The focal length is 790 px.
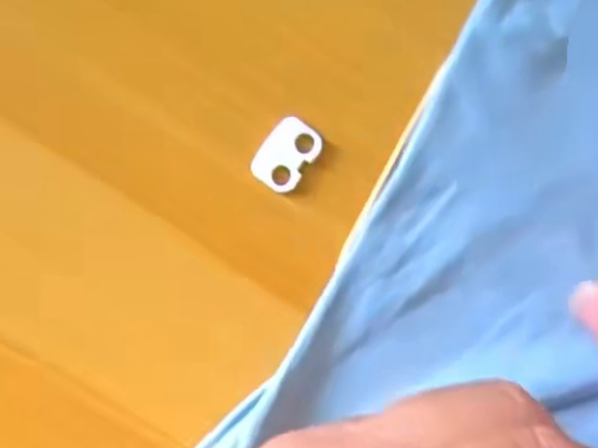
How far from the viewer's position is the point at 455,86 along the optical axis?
0.208 meters

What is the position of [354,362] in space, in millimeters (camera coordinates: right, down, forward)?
(14, 36, 203)

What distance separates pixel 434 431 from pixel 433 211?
0.227ft

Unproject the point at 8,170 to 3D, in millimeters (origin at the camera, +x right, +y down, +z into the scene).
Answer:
(-74, -13, 203)

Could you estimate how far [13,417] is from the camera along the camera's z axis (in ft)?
0.654

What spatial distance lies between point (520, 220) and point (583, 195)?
2.0cm

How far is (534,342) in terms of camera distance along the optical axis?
210 millimetres

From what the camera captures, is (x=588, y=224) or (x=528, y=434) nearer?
(x=528, y=434)

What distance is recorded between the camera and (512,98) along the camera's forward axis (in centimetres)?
21.0

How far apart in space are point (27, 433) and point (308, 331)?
0.253ft

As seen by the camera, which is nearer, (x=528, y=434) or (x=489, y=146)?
(x=528, y=434)

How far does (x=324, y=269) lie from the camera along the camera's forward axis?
206 mm

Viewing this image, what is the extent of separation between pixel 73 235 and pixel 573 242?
13.2 centimetres

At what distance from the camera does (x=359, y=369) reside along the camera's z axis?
0.204 meters

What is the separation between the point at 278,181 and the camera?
204 mm

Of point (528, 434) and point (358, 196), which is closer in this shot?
point (528, 434)

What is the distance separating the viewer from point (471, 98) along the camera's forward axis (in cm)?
20.8

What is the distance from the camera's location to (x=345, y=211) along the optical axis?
0.207 meters

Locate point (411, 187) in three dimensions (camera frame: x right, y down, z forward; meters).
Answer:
(0.029, -0.009, 0.206)

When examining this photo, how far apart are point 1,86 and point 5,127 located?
10 millimetres

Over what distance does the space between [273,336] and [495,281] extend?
0.060 m
